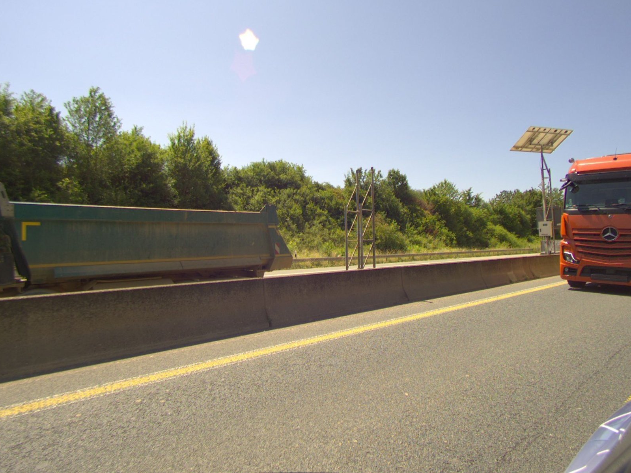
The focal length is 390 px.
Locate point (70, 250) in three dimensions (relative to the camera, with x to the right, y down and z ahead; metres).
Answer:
(-4.44, 0.24, 6.90)

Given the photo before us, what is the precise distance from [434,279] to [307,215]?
108ft

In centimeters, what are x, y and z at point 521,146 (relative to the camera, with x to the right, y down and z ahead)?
(1027, -433, 1995)

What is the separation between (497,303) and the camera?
8.77 metres

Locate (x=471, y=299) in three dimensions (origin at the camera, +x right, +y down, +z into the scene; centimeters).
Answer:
(364, 142, 931)

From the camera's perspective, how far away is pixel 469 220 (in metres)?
62.4

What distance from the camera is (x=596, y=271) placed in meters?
11.1

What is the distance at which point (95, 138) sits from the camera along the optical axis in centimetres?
2723

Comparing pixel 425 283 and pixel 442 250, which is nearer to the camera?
pixel 425 283

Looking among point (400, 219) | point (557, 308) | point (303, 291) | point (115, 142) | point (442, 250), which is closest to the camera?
point (303, 291)

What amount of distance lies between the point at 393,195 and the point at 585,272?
43.5m

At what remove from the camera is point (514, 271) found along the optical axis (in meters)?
13.6

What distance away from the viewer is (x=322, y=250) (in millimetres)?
36243

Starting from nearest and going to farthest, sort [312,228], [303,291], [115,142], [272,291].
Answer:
[272,291] → [303,291] → [115,142] → [312,228]

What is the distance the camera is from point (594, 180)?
11365 millimetres

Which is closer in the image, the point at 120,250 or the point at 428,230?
the point at 120,250

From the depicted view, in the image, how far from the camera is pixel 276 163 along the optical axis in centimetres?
4705

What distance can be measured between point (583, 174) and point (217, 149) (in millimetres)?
32827

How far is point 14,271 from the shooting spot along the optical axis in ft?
25.0

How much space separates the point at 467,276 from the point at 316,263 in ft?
68.4

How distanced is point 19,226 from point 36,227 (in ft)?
0.83

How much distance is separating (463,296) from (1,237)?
9817mm

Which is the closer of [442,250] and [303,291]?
[303,291]
